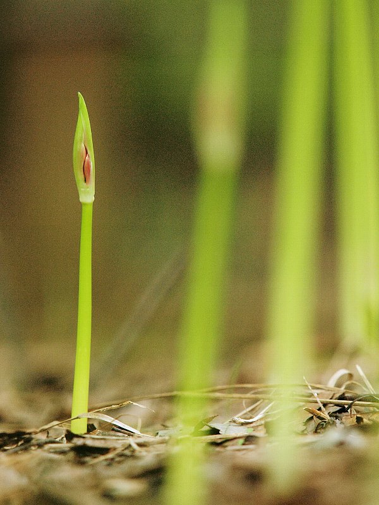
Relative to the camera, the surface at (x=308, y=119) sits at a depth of 11 inches.
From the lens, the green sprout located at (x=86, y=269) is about 13 inches away.
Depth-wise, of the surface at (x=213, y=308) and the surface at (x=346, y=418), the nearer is the surface at (x=213, y=308).
